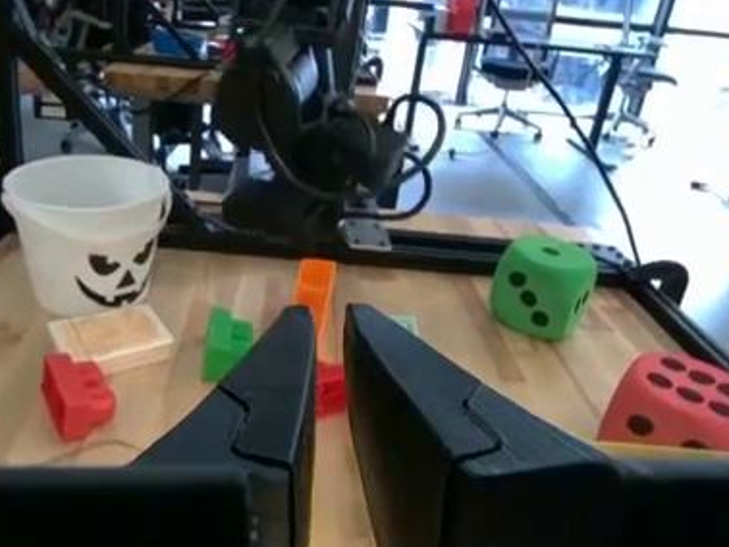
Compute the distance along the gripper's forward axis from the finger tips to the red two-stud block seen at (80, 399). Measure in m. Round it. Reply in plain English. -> The gripper's remaining advance to be level with the red two-stud block seen at (80, 399) is 0.27 meters.
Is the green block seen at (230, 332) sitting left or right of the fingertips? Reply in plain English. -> Relative to the end effector, the green block seen at (230, 332) falls on the left.
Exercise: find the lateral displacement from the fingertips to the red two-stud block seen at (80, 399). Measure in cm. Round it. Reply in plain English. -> Laterally, the red two-stud block seen at (80, 399) lies away from the gripper tips by 15 centimeters to the left.
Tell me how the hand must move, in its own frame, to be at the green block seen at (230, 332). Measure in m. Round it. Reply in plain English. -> Using the gripper's own axes, the move from the fingertips to the green block seen at (230, 332) is 0.05 meters to the left, 0.21 meters down and 0.37 meters forward.
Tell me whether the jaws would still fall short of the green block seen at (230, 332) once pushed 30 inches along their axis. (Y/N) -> N.
